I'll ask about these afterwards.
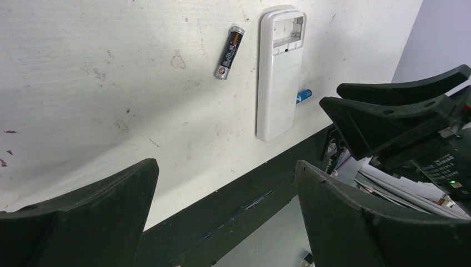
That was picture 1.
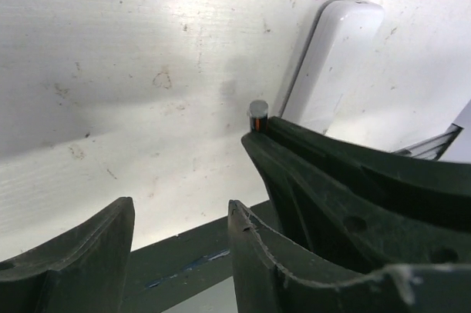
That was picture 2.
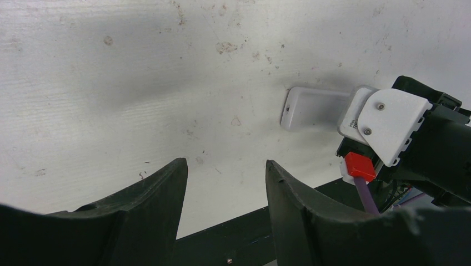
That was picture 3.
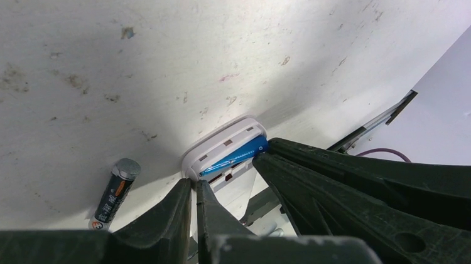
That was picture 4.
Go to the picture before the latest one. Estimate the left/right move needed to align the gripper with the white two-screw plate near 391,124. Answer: Right 4.6 inches.
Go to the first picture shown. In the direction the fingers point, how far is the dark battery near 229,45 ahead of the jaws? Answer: 3.7 inches.
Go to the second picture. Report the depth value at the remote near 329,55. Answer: 8.6 inches.
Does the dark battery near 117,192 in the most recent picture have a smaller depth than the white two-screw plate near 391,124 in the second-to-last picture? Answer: Yes.
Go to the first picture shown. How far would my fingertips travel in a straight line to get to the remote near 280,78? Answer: 4.9 inches.
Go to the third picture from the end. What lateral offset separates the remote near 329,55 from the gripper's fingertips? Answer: Right 3.7 inches.
